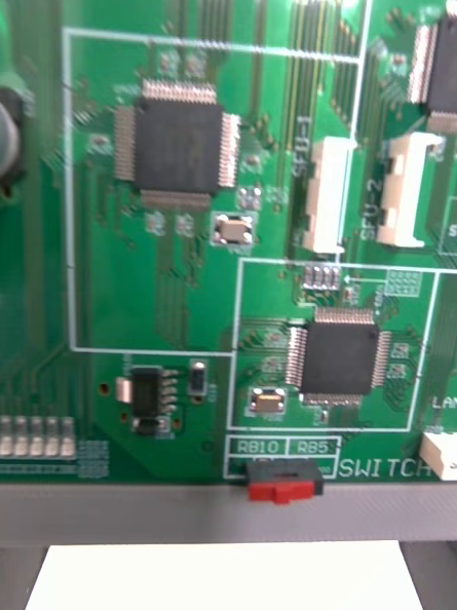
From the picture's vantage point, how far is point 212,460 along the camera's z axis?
0.186 feet

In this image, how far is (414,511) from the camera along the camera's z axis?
0.062m

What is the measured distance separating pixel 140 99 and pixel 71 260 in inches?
0.79

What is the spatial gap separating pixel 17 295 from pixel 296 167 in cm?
3.7

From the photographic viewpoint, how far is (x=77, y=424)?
54 millimetres

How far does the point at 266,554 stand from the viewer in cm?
21.8

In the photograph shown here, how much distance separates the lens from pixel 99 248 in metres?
0.048

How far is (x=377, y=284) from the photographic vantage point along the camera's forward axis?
52mm

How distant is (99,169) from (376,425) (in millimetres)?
50

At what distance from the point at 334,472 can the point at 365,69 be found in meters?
0.053

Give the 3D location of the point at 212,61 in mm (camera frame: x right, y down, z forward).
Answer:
(-2, -27, 44)

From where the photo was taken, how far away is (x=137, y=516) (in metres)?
0.058

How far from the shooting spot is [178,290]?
5.0 centimetres

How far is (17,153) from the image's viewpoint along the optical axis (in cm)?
4.5

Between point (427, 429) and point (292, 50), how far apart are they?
53 mm

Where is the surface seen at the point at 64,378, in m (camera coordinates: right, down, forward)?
(-0.021, 0.009, 0.052)

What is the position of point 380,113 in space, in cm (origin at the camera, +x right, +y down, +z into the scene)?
(1.8, -2.3, 4.7)
